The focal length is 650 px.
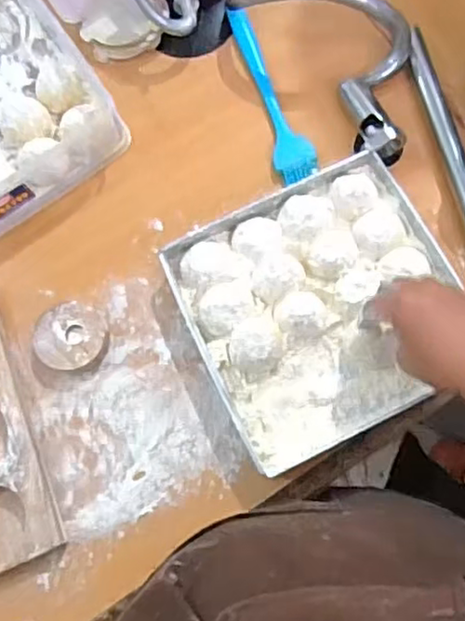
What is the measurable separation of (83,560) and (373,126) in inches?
18.54

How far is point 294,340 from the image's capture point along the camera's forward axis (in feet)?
1.886

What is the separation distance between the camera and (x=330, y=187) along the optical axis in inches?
23.91

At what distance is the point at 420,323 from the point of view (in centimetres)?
47.1

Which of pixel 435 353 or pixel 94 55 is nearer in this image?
pixel 435 353

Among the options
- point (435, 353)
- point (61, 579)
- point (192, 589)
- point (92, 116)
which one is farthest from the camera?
point (92, 116)

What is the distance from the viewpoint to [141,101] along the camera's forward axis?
0.681 metres

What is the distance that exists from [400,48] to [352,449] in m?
0.391

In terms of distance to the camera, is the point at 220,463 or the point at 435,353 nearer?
the point at 435,353

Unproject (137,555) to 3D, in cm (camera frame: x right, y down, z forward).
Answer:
(-8.0, 20.6, 56.4)

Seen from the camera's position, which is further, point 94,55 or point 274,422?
point 94,55

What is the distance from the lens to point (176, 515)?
22.40 inches

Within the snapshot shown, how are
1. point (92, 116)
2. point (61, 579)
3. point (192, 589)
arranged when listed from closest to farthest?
point (192, 589) < point (61, 579) < point (92, 116)

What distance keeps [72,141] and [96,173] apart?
0.128ft

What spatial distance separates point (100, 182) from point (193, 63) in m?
0.165

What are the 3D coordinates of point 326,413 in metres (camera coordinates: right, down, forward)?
(0.083, 0.090, 0.574)

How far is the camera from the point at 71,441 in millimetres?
595

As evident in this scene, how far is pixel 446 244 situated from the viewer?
2.006ft

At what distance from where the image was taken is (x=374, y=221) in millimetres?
590

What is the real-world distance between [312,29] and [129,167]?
0.239m

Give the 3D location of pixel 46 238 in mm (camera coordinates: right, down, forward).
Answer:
(-189, -74, 669)

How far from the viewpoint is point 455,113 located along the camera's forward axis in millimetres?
632

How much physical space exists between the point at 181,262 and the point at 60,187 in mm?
159
